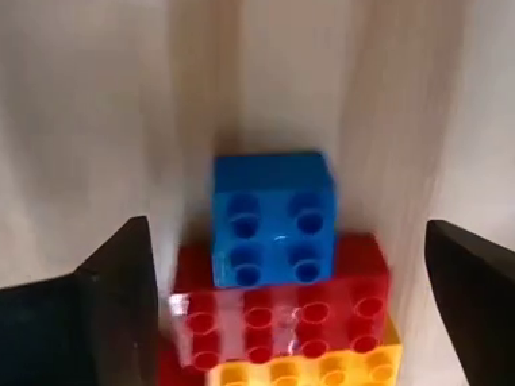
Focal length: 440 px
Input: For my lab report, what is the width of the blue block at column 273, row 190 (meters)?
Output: 0.030 m
